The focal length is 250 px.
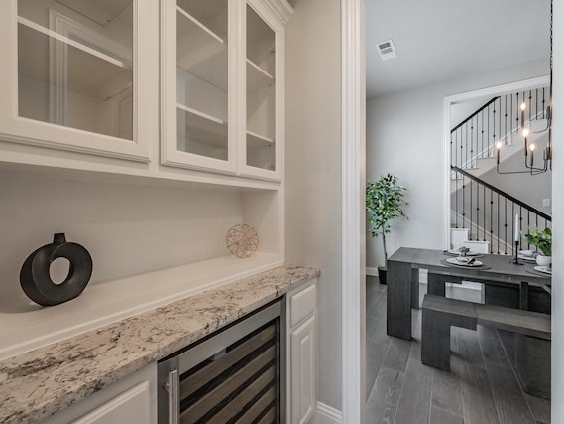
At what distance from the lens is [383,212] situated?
3873 mm

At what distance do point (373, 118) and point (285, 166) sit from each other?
3453 mm

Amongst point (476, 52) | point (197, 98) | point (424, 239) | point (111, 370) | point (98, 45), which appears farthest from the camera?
point (424, 239)

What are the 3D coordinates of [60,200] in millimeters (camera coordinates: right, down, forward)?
(-851, -46, 984)

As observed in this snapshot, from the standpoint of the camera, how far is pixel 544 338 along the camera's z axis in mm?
1588

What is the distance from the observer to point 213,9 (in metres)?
1.20

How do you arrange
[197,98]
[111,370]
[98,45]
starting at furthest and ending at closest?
[197,98] → [98,45] → [111,370]

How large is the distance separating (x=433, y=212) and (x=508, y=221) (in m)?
1.98

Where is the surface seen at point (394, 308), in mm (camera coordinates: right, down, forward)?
(1099, 933, 2413)

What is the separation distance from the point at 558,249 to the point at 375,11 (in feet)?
8.00

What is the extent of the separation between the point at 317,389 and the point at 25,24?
6.40 ft

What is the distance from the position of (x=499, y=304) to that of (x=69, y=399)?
11.2 feet

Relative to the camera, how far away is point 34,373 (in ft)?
1.94

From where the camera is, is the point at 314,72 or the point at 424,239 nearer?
the point at 314,72

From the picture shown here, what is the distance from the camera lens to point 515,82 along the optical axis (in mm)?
3267

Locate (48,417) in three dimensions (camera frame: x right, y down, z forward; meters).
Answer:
(-0.46, 0.41, 0.50)

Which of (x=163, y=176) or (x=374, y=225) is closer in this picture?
(x=163, y=176)

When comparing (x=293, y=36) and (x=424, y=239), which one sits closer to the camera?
(x=293, y=36)

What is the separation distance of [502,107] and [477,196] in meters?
2.05

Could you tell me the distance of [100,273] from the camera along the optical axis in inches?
42.8

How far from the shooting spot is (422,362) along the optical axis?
1982 millimetres

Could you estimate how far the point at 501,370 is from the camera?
1890mm

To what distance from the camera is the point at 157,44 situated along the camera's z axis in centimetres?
96
